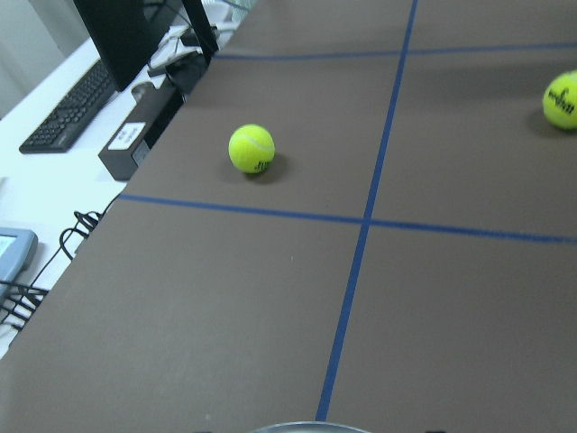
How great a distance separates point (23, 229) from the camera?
0.778 metres

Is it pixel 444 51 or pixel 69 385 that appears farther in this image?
pixel 444 51

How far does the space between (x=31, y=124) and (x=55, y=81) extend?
0.213 metres

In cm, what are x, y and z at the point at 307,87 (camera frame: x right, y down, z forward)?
(3.6, -24.3, 77.4)

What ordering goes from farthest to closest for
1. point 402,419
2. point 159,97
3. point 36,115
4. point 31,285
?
1. point 36,115
2. point 159,97
3. point 31,285
4. point 402,419

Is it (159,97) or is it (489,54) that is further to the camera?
(159,97)

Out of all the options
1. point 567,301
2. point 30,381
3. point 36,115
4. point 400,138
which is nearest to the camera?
point 567,301

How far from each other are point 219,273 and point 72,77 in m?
1.031

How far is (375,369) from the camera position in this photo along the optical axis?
0.413 metres

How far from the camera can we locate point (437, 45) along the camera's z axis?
30.53 inches

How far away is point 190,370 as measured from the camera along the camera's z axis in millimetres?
452

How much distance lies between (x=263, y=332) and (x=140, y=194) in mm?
334

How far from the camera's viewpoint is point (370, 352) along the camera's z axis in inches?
16.75

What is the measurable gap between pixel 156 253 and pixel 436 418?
0.395 metres

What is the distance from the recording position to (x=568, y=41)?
704 mm

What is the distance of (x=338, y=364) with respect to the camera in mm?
424

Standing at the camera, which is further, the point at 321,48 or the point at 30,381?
the point at 321,48

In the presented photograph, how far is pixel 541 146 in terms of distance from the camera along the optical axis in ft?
1.837

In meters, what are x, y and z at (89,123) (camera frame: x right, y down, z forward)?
(-0.500, -0.239, 1.052)

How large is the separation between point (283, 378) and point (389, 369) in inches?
4.16

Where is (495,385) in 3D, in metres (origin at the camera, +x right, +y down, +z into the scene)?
(0.189, 0.153, 0.381)

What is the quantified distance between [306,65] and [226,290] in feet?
1.667

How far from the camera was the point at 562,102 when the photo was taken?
0.544 meters
